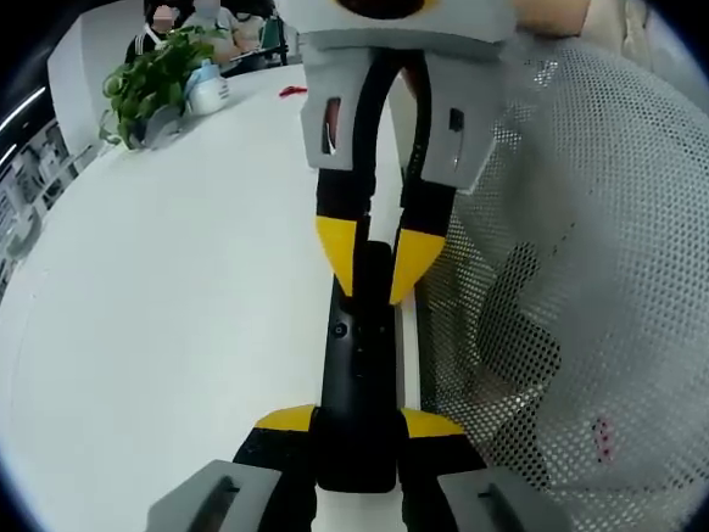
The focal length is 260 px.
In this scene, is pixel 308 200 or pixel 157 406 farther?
pixel 308 200

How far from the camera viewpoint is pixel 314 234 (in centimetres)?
20.4

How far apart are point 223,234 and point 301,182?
0.316ft

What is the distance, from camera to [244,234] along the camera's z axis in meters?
0.206

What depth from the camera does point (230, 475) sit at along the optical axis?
1.82 inches

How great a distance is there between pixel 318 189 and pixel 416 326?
0.325ft

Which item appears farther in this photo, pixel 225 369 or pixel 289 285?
pixel 289 285

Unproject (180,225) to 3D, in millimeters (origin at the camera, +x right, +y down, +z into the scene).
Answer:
(-180, -44, 220)

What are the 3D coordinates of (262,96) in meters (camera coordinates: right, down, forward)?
(-0.249, -0.460, 0.551)

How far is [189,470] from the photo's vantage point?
0.090m

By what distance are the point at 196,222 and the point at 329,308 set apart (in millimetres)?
171

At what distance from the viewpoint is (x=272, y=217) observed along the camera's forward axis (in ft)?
0.719

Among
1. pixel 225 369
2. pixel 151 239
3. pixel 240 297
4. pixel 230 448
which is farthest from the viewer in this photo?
pixel 151 239

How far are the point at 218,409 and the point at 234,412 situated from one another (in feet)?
0.036

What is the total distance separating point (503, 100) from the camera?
0.076 m

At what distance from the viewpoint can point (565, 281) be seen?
136 mm

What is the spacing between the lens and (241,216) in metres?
0.223

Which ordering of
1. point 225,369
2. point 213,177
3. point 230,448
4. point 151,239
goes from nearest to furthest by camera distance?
point 230,448 < point 225,369 < point 151,239 < point 213,177

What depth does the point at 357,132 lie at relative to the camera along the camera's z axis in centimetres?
10.2

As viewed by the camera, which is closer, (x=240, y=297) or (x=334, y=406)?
(x=334, y=406)

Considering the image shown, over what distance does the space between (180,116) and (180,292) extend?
51.0 centimetres

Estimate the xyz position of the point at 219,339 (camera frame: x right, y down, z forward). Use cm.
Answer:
(-8.9, 4.7, 14.7)

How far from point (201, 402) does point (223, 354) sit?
1.37 inches
